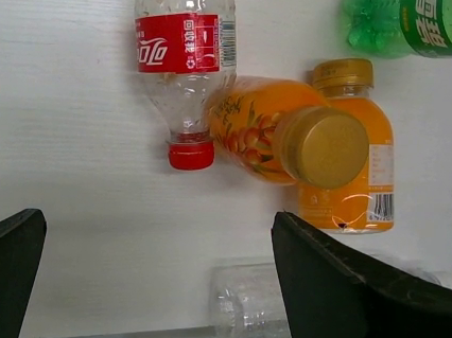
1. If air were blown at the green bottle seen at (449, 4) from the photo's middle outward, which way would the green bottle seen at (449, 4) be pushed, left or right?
right
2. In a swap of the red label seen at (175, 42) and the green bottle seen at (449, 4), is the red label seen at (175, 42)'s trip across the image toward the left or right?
right
